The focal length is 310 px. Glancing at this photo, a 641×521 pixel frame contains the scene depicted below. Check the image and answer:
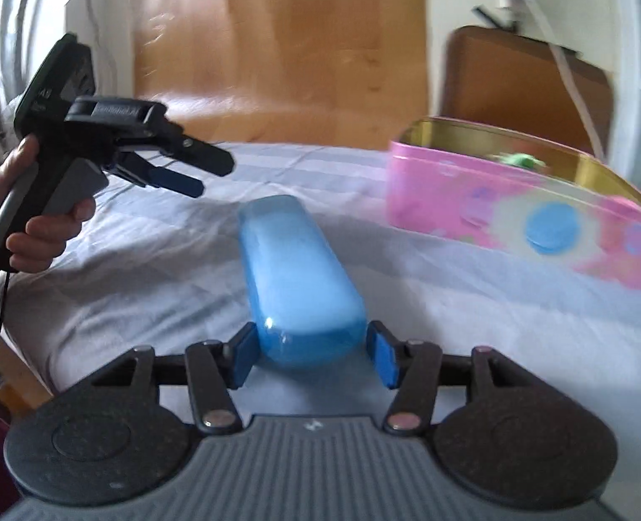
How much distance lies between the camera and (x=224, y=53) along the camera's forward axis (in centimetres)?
57.8

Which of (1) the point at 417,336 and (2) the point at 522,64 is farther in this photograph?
(2) the point at 522,64

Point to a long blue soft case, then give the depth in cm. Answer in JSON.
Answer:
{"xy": [298, 275], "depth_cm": 14.0}

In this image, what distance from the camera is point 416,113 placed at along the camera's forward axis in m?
0.535

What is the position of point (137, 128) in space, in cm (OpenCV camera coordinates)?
(-10.9, -7.9, 15.2)

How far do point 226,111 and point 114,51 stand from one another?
50.4 centimetres

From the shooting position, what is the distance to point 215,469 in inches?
1.69

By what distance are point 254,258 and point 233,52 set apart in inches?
25.39

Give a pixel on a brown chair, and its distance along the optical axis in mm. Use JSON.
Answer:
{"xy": [520, 86], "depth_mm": 412}

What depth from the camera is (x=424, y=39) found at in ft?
1.470

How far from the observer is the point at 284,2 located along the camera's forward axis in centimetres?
47.1

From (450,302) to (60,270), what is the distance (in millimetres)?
322

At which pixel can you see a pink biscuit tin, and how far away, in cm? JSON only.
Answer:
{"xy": [507, 212], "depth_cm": 21.9}

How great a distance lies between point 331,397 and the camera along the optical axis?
143 mm

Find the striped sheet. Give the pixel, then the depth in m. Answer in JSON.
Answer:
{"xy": [150, 271], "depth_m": 0.215}

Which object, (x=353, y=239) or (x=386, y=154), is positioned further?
(x=386, y=154)

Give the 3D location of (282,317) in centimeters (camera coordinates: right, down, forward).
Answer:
(-1.5, 2.2, 11.9)

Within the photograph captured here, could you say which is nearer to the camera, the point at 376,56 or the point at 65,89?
the point at 65,89

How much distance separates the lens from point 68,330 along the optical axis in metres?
0.160

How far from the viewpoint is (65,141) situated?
0.149m

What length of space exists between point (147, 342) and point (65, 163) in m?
0.141
